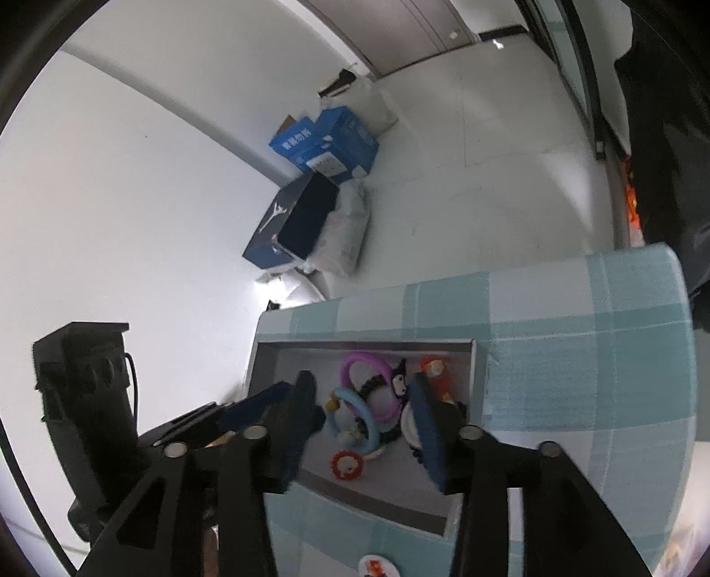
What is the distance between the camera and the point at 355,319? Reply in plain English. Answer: In this image, the depth of the point at 355,319 is roughly 24.6 cm.
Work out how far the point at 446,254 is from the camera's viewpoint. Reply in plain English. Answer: The depth at the point at 446,254 is 72.7 cm.
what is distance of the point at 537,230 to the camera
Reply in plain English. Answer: By my estimate, the point at 537,230 is 57.7 cm from the camera.
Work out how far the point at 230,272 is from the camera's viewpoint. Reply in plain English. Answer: The camera's distance to the point at 230,272 comes out to 94.7 cm.
